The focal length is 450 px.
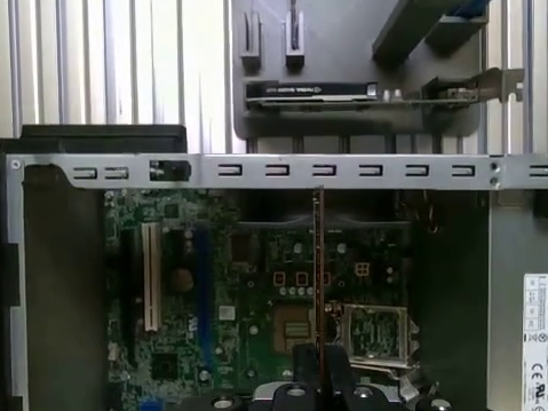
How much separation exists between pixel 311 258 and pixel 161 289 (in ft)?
0.41

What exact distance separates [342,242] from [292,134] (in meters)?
0.10

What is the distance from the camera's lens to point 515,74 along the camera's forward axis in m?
0.26

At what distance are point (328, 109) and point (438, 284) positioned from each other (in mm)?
144

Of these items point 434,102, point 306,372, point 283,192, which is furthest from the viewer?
point 434,102

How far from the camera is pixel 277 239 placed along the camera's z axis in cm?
37.1

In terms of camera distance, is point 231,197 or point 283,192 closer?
point 283,192

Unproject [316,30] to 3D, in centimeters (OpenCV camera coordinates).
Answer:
(3.5, -14.4, 37.6)

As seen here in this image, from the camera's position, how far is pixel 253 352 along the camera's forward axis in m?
0.37

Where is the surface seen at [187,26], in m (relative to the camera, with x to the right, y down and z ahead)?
(-0.073, -0.150, 0.385)

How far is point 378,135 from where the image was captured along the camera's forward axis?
383 mm

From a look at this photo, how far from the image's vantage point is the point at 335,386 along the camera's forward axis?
11.7cm

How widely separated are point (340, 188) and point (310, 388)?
11.8 cm

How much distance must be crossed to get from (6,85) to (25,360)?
0.26m

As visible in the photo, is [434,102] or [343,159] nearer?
[343,159]

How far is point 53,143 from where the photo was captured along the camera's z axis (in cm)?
23.5

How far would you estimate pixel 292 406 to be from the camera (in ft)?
0.33

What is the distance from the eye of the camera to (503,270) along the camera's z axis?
22.7cm

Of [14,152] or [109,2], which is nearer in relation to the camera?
[14,152]

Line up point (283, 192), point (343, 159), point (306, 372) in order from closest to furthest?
point (306, 372)
point (343, 159)
point (283, 192)

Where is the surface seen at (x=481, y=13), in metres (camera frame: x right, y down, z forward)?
(0.154, -0.143, 0.333)

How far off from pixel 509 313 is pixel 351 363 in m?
0.16

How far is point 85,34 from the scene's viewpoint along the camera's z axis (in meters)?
0.39
